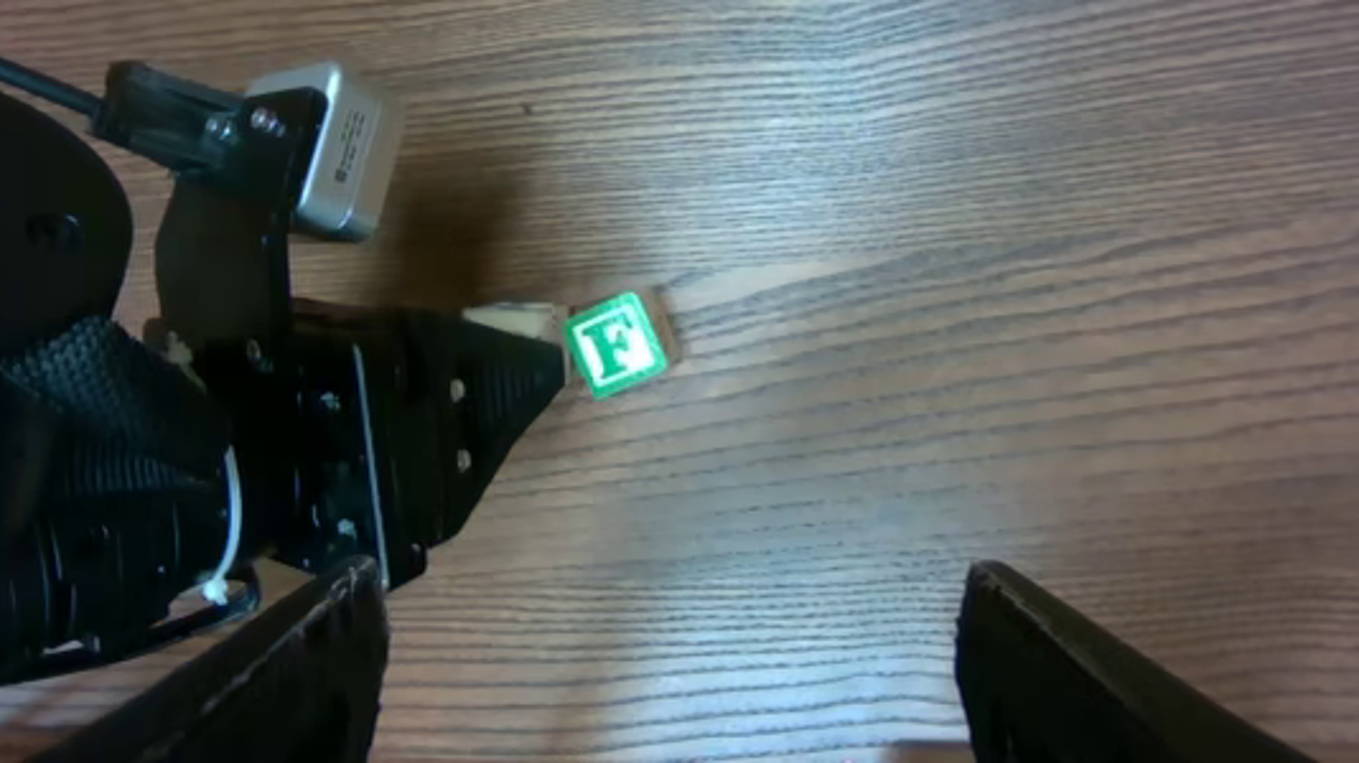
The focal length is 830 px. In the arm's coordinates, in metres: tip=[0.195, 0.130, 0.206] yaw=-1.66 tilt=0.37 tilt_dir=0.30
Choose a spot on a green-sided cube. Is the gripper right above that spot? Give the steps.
Green-sided cube: pixel (614, 344)
Going straight down, the gripper lands at: (755, 345)
Gap right in the picture ~ -0.048 m
Gap up in the picture ~ 0.004 m
Picture right, in the arm's axes = (cos(yaw), sin(yaw)) = (cos(-1.66), sin(-1.66)) = (-0.089, -0.996)
Picture up, in the arm's axes = (-sin(yaw), cos(yaw)) = (0.996, -0.089)
Move = gap right * picture right + gap up * picture up = -0.048 * (-0.089, -0.996) + 0.004 * (0.996, -0.089) = (0.008, 0.047) m
Goal = tip + move = (0.195, 0.130) + (0.008, 0.047) = (0.203, 0.177) m
Distance to move = sqrt(0.008**2 + 0.047**2) = 0.048 m
Lined up (within 0.02 m)? 0.048 >= 0.02, so no
